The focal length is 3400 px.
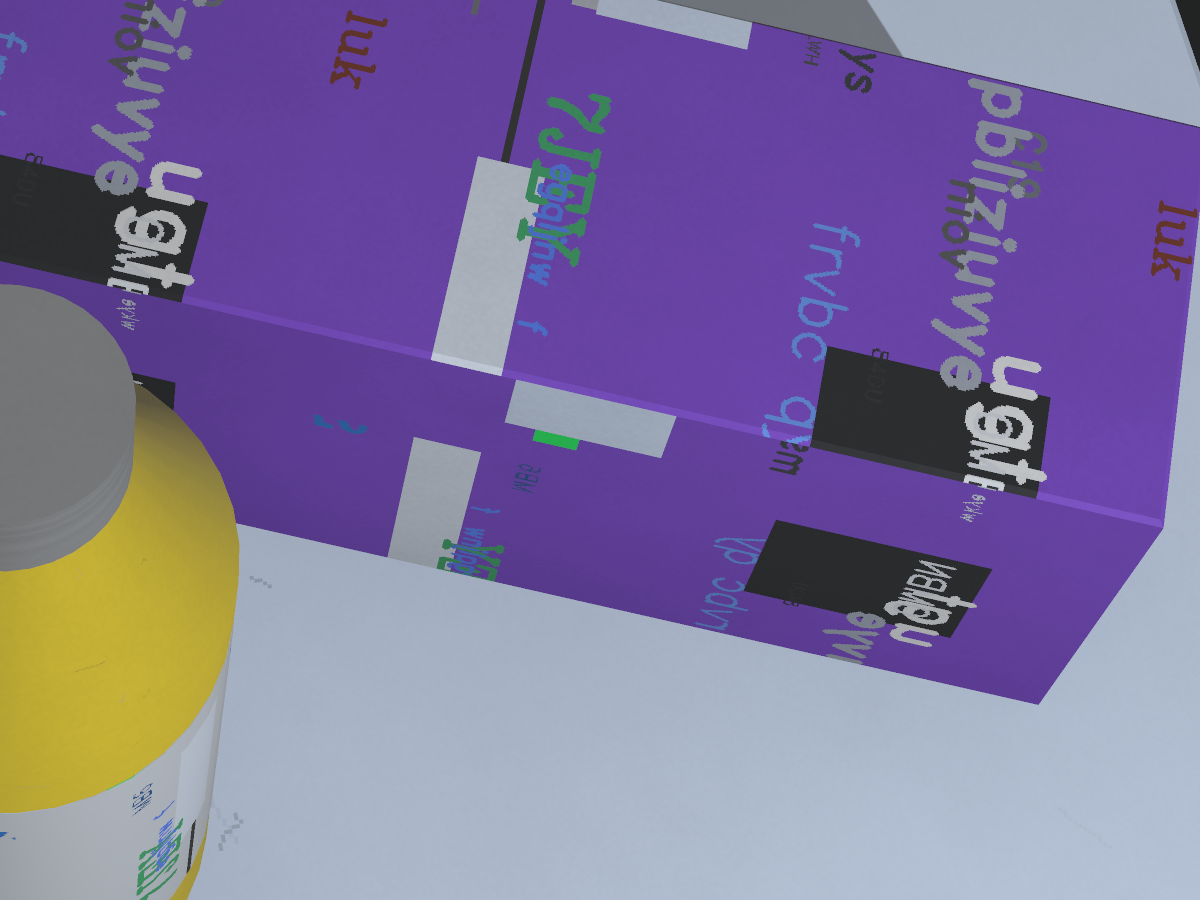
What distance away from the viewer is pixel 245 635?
520 millimetres

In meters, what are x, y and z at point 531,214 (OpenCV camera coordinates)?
(-0.010, -0.033, 0.480)

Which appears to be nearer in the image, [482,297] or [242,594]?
[482,297]

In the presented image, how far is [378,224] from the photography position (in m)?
0.476

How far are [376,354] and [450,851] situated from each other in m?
0.084

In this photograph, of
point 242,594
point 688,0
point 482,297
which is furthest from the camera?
point 688,0

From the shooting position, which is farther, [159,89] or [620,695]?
[620,695]

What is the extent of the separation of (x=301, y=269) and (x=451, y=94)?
0.036 metres

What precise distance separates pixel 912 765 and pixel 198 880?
112 millimetres

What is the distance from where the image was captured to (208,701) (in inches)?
16.86

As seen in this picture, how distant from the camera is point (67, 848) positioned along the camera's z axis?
433 millimetres

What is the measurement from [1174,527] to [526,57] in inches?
5.47

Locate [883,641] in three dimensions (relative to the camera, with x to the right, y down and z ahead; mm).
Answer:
(44, 30, 523)

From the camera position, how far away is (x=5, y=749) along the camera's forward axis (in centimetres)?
40.3

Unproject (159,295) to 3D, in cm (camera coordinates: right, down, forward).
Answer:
(-6.1, -2.1, 46.7)

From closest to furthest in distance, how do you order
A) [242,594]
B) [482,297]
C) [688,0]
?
[482,297], [242,594], [688,0]

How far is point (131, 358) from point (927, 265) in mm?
114

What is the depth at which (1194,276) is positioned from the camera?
0.574 metres

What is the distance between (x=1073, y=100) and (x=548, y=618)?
113 mm

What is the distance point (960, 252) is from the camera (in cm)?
48.8

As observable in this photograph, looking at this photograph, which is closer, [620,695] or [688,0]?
[620,695]

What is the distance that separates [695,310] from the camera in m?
0.477

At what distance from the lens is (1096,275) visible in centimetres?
48.9
